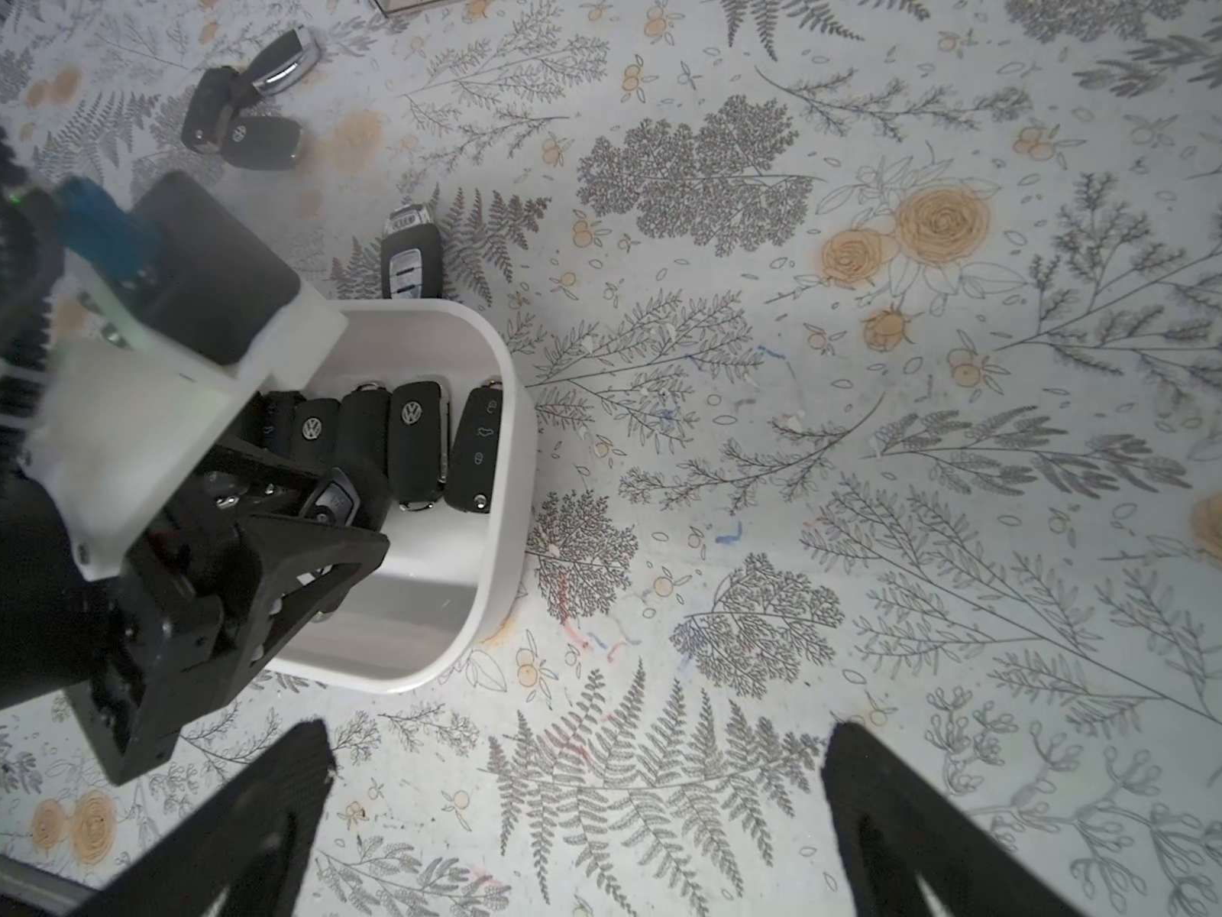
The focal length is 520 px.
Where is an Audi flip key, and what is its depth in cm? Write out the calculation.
Location: (473, 453)
Endpoints: (465, 510), (483, 383)
Size in the image = sqrt((483 - 465)^2 + (510 - 383)^2) = 128 px
True size ≈ 6.5 cm
Depth = focal length * true size / size in the image = 520 * 6.5 / 128 = 26.4 cm
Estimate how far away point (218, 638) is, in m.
0.16
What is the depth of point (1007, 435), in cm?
22.3
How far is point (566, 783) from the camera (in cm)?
24.7
